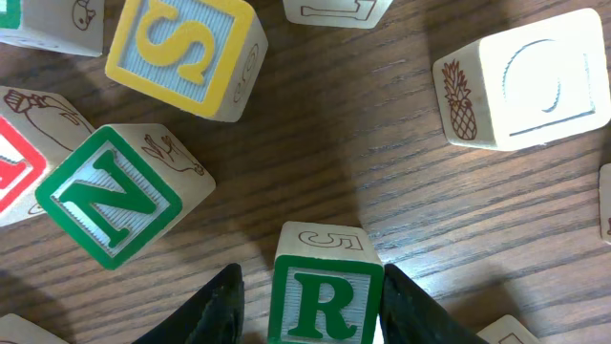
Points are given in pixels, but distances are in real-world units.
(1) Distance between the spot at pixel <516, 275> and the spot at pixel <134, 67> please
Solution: The distance is about 0.143m.
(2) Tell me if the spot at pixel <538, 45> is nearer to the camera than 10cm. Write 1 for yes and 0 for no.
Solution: 1
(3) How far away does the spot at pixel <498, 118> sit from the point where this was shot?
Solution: Looks like 0.079m.
